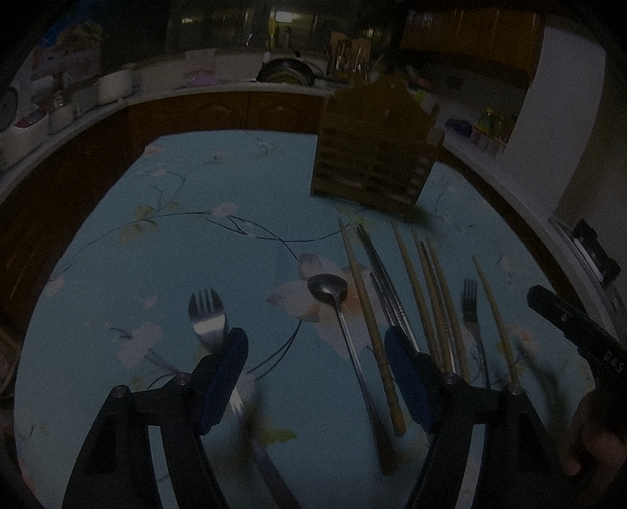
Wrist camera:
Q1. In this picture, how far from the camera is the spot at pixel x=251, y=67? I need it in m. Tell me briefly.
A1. About 1.114 m from the camera.

